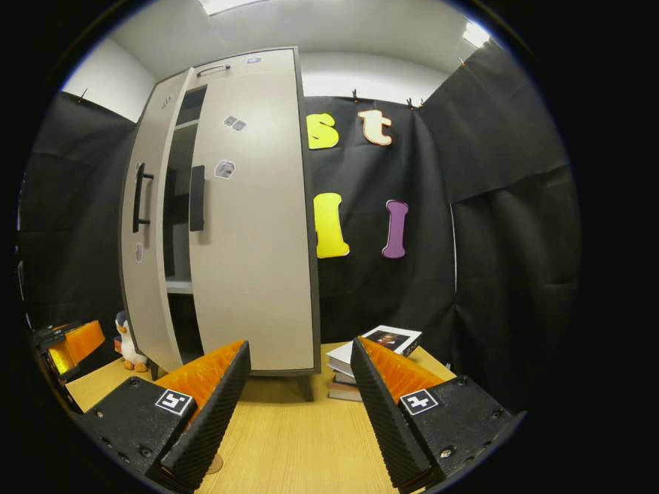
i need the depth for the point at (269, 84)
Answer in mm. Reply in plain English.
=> Relative to the camera, the point at (269, 84) sits at a depth of 412 mm.
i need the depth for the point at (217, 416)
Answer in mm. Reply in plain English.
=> Relative to the camera, the point at (217, 416) sits at a depth of 66 mm.
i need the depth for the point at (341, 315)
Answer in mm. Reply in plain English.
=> Relative to the camera, the point at (341, 315) sits at a depth of 1017 mm.
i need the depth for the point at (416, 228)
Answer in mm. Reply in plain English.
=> Relative to the camera, the point at (416, 228) sits at a depth of 1102 mm.
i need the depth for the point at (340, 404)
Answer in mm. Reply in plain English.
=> Relative to the camera, the point at (340, 404) sits at a depth of 421 mm.
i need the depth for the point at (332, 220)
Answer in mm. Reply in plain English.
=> Relative to the camera, the point at (332, 220) sits at a depth of 986 mm.
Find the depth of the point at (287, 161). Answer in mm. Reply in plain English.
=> The distance from the camera to the point at (287, 161) is 392 mm.
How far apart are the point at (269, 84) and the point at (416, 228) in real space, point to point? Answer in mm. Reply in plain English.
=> A straight line from the point at (269, 84) to the point at (416, 228) would be 941 mm long.
